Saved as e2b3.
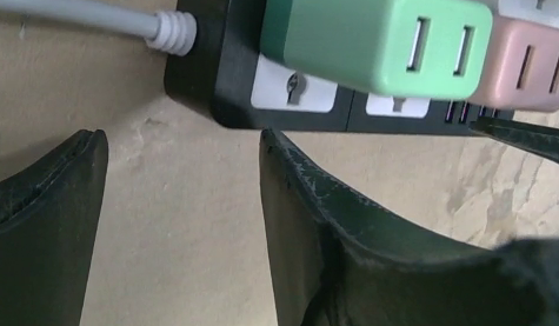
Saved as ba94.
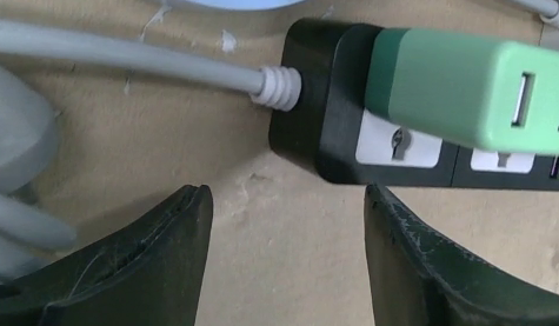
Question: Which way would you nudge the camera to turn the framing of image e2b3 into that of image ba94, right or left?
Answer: left

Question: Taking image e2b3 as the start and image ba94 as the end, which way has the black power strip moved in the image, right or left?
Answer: right

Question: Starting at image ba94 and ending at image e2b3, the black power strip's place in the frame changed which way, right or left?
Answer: left

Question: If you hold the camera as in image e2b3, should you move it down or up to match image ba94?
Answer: up

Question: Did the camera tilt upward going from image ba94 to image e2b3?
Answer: no

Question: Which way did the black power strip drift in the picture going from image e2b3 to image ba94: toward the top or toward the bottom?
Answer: toward the bottom

